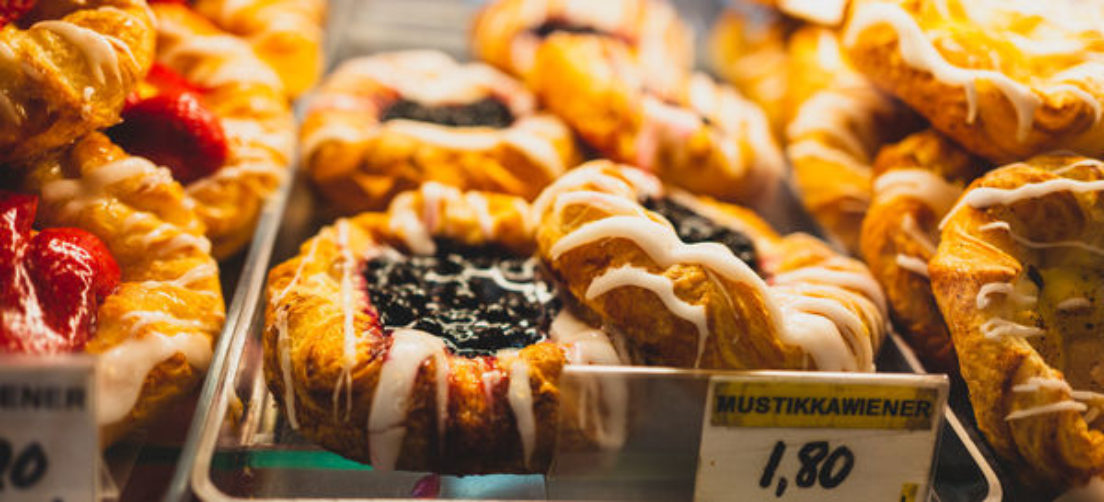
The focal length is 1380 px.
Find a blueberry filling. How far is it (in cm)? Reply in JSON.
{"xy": [464, 296], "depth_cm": 40.8}
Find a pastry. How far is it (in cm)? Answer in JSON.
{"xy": [431, 341], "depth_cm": 36.9}
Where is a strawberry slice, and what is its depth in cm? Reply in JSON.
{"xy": [173, 135], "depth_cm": 42.0}
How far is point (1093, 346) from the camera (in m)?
0.39
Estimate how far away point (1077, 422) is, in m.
0.36
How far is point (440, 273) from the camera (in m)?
0.42
